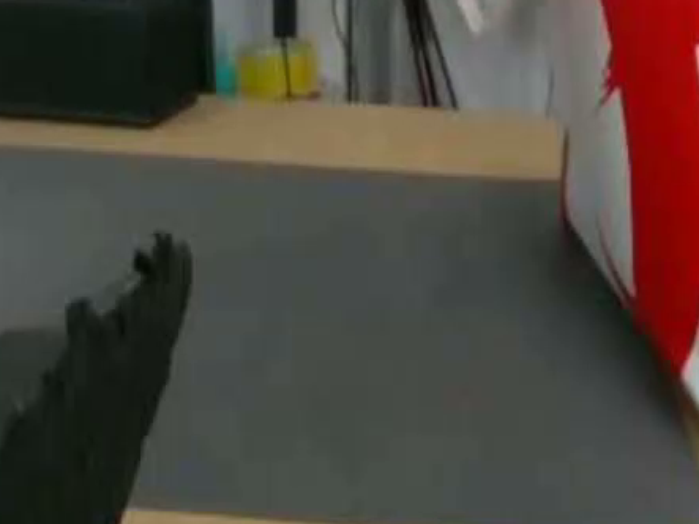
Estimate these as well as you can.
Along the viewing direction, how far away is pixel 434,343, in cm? I'd estimate 38.9 centimeters.
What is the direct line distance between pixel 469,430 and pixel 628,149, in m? Estimated: 0.114 meters.
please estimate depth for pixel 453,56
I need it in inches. Pixel 453,56 sits about 121.2 inches away.
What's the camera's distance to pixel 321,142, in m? 0.730 meters from the camera.
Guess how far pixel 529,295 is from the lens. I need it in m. Maybe 0.435 meters.
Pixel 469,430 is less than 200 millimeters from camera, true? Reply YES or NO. NO
